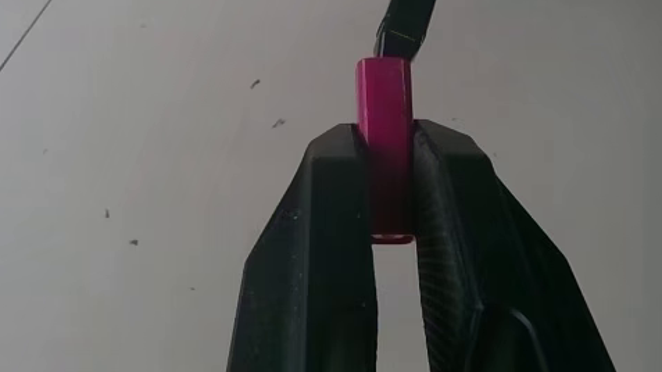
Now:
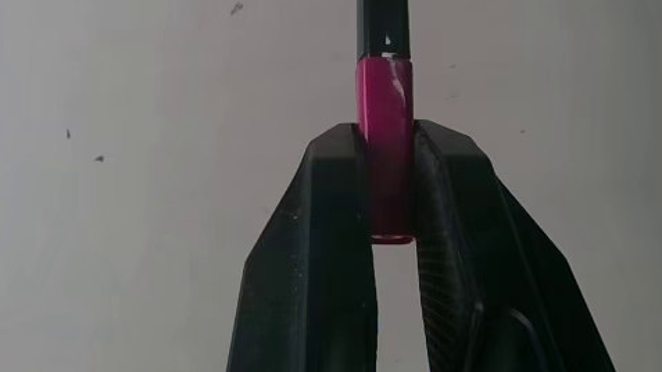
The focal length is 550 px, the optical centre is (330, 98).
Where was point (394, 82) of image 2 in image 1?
moved
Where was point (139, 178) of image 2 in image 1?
[172, 259]
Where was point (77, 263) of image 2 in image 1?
[100, 333]
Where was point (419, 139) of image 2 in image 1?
on the gripper
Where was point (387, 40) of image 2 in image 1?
moved
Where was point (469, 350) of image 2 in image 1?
on the gripper
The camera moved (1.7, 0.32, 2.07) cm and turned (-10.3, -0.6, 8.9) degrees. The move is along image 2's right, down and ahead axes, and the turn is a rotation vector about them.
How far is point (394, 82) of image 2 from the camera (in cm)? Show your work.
In image 1: it moved, so can't triangulate
Estimated depth ≈ 9.6 cm
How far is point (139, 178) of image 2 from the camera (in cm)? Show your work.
In image 1: (172, 259)
Lens distortion: small
With the camera's turn undone = (172, 259) rotated by (10.3, 0.6, -8.9) degrees = (202, 177)
Parallax in x = 202 - 139 = 63 px
Pixels from centre = 202 - 330 = -128 px
Depth = (focal length · move right - pixels from centre · move ahead) / parallax = (550 · 1.7 - (-128) · 2.07) / 63 = (935 - (-264.96)) / 63 = 1199.96 / 63 = 19.0 cm
